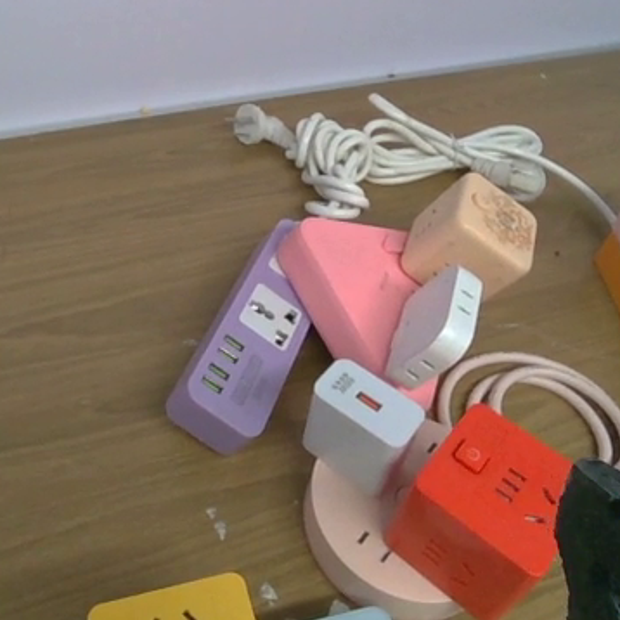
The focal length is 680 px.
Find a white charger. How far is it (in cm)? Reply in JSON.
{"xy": [435, 329], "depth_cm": 34.4}
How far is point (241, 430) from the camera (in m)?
0.36
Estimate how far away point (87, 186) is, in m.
0.54
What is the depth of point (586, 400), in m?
0.42
